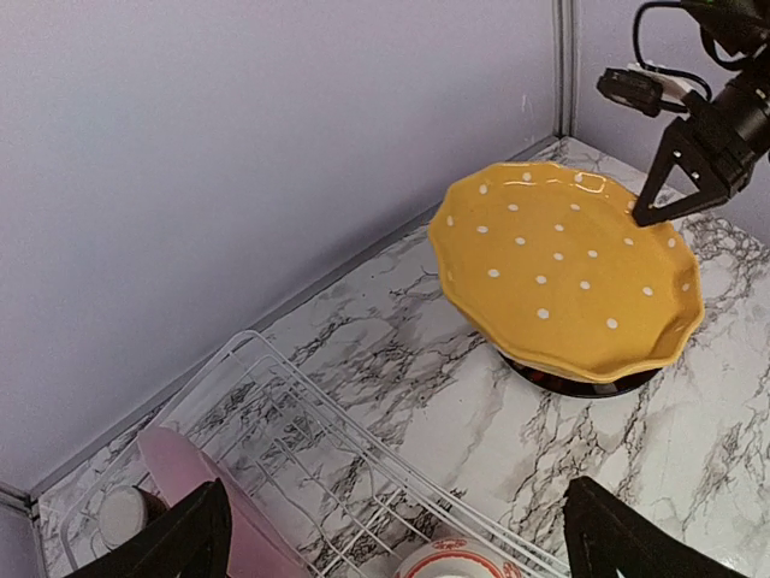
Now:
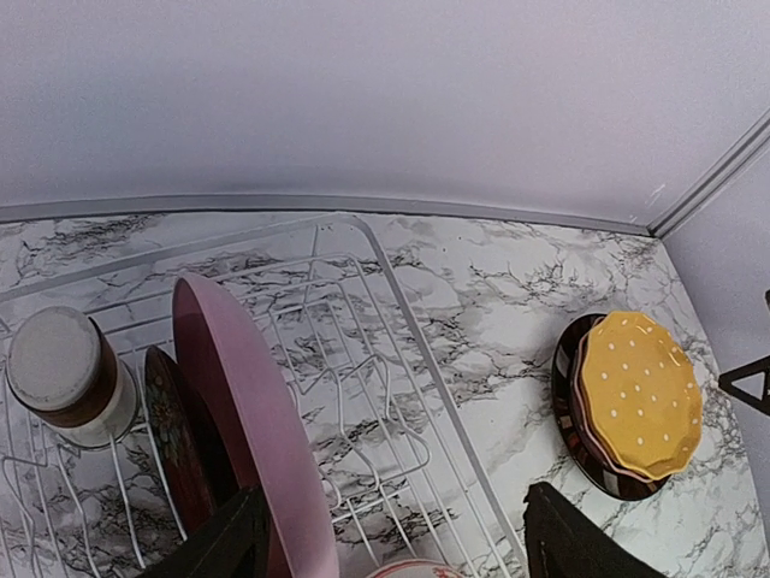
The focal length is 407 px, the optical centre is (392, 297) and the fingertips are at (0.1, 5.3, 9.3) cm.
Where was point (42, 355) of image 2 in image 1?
[115, 519]
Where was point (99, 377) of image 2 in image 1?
[148, 514]
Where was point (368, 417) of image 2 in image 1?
[356, 454]
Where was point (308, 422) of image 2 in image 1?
[315, 480]
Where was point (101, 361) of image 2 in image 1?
[147, 506]
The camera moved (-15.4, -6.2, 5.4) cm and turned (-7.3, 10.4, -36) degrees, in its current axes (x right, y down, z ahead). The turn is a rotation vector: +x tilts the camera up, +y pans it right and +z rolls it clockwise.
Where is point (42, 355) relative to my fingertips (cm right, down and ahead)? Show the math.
Same point in image 1: (115, 519)
Lens distortion: too large to triangulate
Depth by eye ≈ 17.1 cm
Right of the camera ≈ -20.0 cm
Down from the camera ≈ 3.3 cm
From the fingertips = (right, down, depth) − fingertips = (-20.0, 3.3, 17.1) − (0.1, 5.3, 9.3) = (-20.1, -2.0, 7.8) cm
Between the fingers? no
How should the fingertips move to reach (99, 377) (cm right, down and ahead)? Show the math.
Same point in image 1: (148, 514)
Lens distortion: too large to triangulate
Depth by eye ≈ 18.7 cm
Right of the camera ≈ -16.7 cm
Down from the camera ≈ 4.5 cm
From the fingertips = (right, down, depth) − fingertips = (-16.7, 4.5, 18.7) − (0.1, 5.3, 9.3) = (-16.8, -0.8, 9.4) cm
Between the fingers? no
